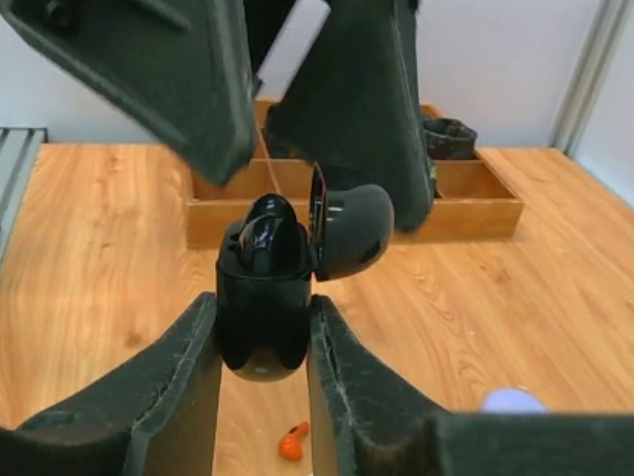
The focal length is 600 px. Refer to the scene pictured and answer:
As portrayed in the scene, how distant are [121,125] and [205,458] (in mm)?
697

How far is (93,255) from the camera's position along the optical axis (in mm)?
534

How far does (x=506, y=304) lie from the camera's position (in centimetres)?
55.4

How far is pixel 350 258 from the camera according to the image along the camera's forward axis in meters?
0.12

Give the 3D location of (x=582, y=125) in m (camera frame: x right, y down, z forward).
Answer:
(0.385, -0.163, 0.873)

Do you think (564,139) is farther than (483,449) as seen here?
Yes

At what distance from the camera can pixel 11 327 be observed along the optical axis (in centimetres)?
44.7

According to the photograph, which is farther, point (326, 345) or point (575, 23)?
point (575, 23)

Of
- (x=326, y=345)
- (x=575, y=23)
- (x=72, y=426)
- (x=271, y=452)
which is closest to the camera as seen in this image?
(x=72, y=426)

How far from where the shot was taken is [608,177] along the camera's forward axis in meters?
0.83

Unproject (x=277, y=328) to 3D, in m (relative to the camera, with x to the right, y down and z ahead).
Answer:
(-0.008, 0.018, 0.120)

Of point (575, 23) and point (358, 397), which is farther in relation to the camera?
point (575, 23)

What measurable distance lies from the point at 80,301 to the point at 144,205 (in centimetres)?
15.9

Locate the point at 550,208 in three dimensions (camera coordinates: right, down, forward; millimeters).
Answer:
(280, -36, 723)

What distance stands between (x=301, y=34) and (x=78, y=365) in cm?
49.3

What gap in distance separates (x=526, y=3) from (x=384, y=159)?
2.326 feet

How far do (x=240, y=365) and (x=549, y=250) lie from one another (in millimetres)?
581

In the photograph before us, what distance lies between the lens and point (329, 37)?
20.5cm

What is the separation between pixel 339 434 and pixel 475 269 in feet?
1.80

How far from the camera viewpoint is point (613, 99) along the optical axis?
81.2 cm

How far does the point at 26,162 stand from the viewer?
2.147 feet

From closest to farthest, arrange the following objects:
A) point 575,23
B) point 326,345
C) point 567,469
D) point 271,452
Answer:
point 567,469 → point 326,345 → point 271,452 → point 575,23

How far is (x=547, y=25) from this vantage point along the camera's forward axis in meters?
0.81
